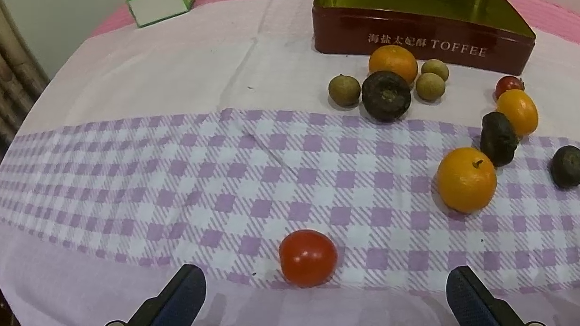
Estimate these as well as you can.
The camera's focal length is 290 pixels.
Q: I'm about to grab the red tomato at pixel (306, 251). How wide is it?
A: 30 mm
B: 14 mm
A: A: 30 mm
Q: Checking: how far is the red tomato at pixel (306, 251) from my camera right now?
A: 102 mm
B: 146 mm
C: 207 mm
A: B: 146 mm
